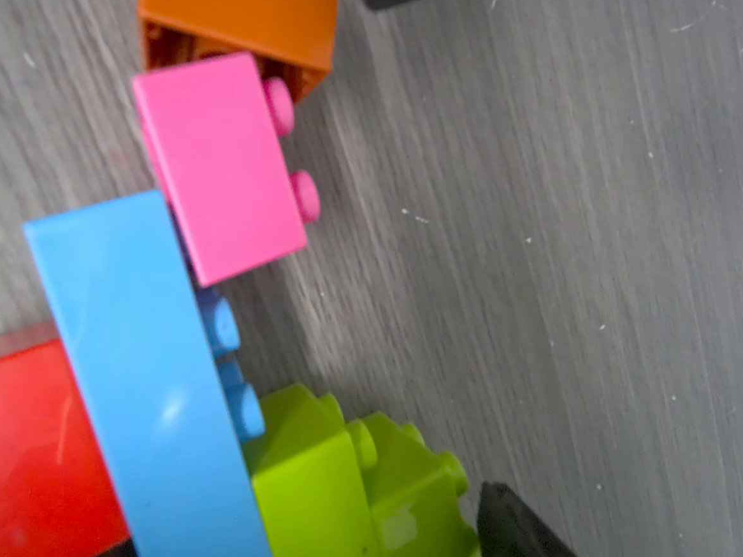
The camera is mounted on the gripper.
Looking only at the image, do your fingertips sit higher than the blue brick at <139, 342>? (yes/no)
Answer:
no
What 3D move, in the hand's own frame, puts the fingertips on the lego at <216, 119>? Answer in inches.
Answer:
left by 0.8 inches, up by 3.0 inches and forward by 0.3 inches
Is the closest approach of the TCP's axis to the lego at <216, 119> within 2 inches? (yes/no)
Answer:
no
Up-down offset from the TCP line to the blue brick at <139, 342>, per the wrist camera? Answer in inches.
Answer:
up by 1.9 inches
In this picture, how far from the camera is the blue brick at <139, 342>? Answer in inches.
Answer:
~2.6 inches
